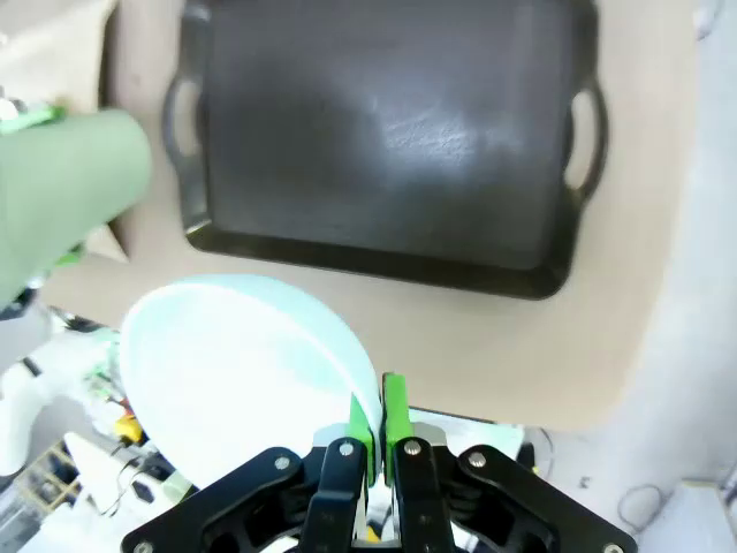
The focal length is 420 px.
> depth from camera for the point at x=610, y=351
36.4 cm
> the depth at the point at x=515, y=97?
31.2 cm
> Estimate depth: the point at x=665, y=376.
120.5 cm
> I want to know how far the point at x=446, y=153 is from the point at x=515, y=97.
8.0 cm
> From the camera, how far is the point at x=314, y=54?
35.6 cm
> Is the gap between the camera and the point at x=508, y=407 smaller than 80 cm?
yes
